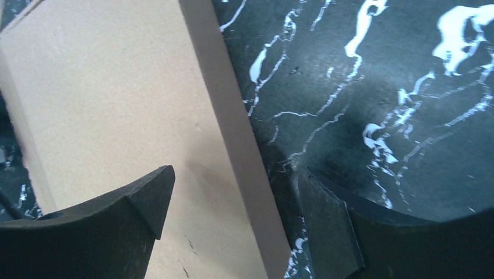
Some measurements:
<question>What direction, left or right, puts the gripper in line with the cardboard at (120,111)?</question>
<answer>left</answer>
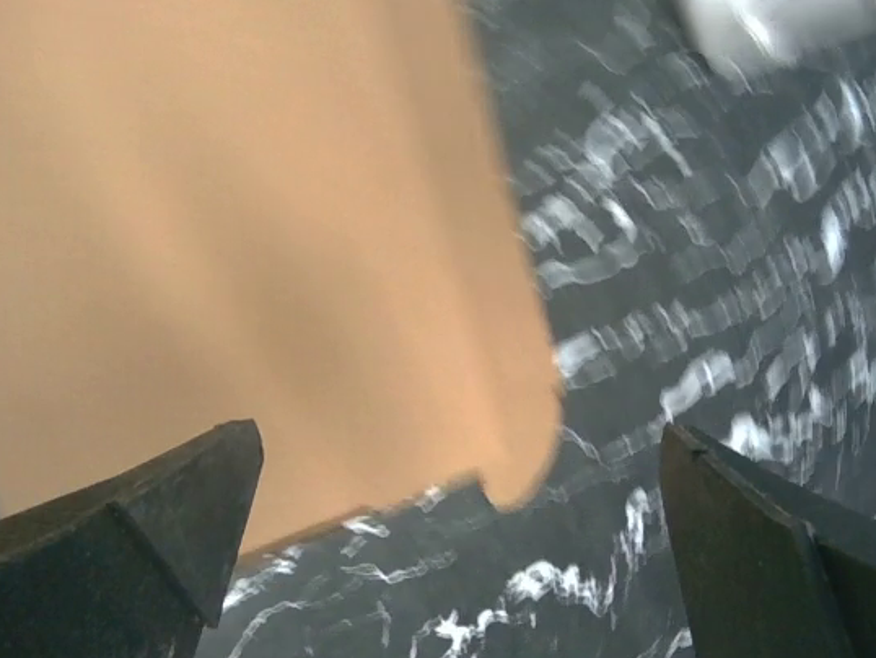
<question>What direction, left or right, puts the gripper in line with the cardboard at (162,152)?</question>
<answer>left</answer>
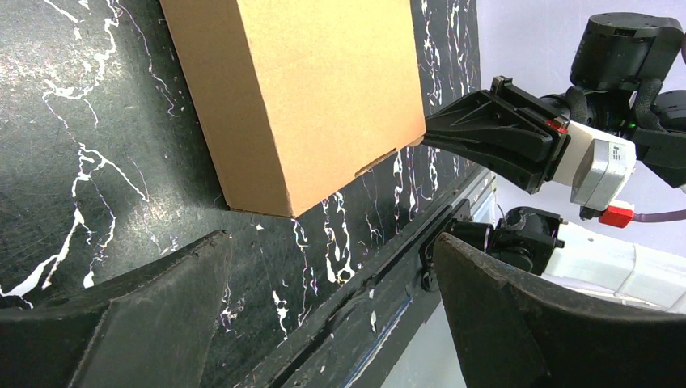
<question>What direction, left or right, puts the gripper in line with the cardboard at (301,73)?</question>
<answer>left</answer>
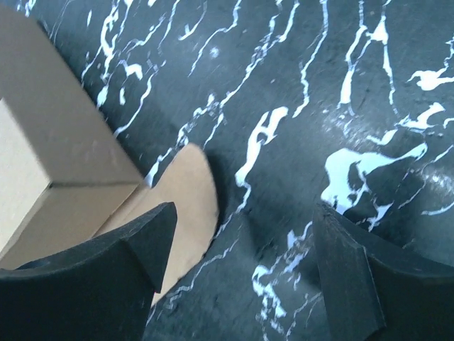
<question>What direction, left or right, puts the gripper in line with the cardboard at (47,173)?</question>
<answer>left</answer>
